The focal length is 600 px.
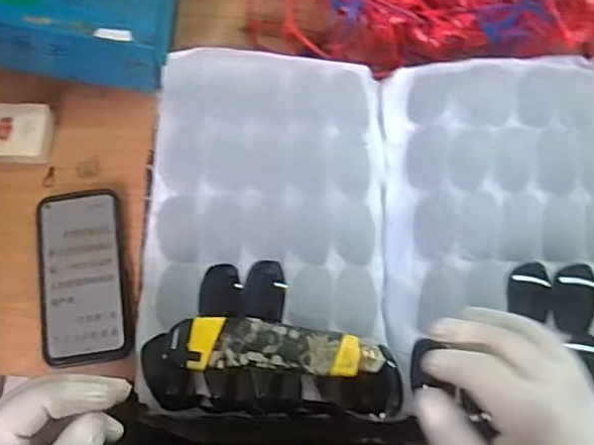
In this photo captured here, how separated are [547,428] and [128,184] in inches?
17.11

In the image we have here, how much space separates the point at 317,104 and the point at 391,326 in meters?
0.194

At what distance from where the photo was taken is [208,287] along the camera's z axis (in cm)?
47.2

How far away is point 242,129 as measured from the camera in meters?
0.505

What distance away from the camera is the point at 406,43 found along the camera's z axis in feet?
1.954

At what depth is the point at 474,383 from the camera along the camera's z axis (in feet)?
1.144

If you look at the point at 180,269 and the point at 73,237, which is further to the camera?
the point at 73,237

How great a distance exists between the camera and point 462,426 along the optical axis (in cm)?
34.4

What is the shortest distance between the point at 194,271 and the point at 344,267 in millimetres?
120

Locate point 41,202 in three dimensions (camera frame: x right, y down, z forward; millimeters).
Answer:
(-250, -20, 581)

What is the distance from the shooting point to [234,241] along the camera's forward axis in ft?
1.588

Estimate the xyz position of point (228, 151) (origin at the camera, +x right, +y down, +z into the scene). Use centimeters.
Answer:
(-5.7, -5.9, 50.1)

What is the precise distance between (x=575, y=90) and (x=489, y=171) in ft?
0.342

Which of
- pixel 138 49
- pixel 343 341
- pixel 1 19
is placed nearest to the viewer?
pixel 343 341

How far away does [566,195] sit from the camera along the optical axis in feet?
1.651

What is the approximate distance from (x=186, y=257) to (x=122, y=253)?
12.1cm

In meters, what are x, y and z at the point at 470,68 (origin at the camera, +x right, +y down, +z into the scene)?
(0.149, -0.133, 0.529)

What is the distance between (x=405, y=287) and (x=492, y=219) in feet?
0.289

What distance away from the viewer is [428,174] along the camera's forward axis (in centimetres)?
50.3

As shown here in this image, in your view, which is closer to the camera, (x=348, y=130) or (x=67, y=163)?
(x=348, y=130)

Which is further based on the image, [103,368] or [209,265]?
[103,368]

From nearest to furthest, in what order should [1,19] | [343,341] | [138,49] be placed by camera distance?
[343,341] < [1,19] < [138,49]

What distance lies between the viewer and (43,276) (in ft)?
1.837
